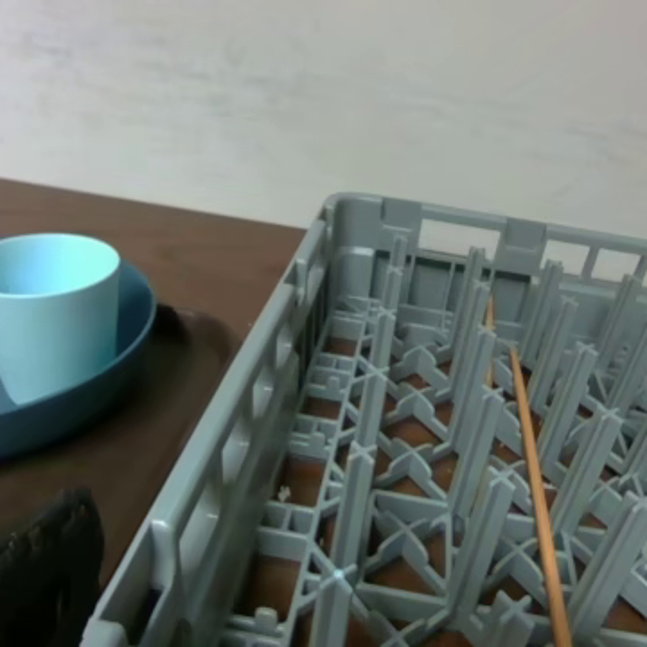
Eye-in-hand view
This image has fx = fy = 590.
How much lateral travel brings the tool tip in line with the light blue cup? 6.5in left
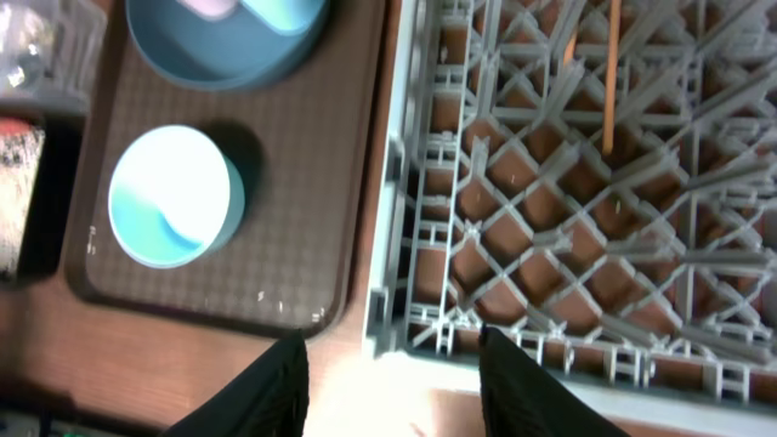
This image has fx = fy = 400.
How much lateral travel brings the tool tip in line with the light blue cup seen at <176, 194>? 8.0in left
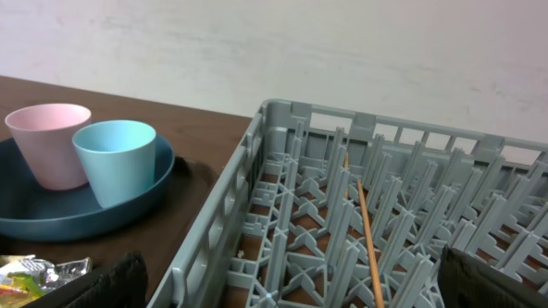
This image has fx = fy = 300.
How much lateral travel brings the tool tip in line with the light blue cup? 7.6in left
